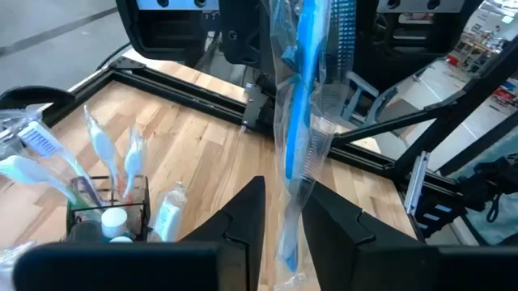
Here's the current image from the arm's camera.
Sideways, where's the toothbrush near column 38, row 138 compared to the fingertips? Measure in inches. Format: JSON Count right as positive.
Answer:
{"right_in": -7.5}
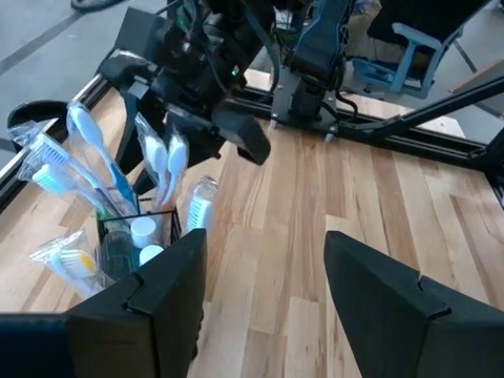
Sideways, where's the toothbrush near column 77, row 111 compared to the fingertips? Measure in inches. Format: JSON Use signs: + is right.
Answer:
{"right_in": -5.2}
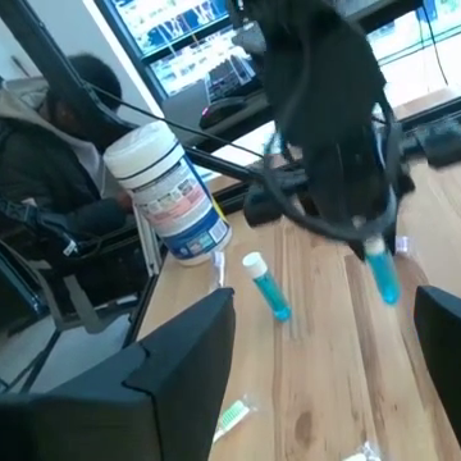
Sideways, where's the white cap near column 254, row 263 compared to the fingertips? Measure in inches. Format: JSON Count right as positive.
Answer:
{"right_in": -2.1}
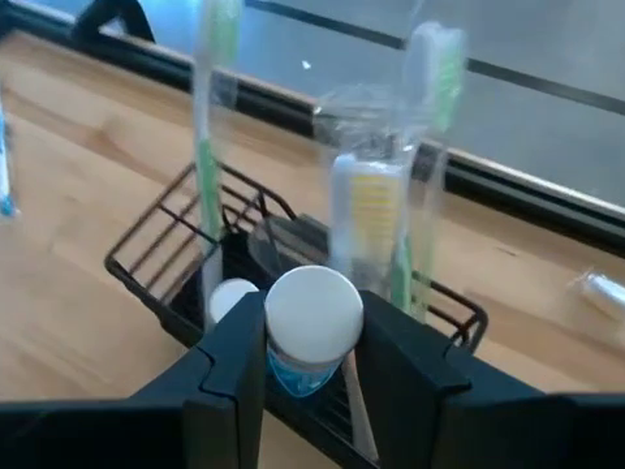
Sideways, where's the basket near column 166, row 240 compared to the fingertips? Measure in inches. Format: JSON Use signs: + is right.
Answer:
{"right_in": -3.6}
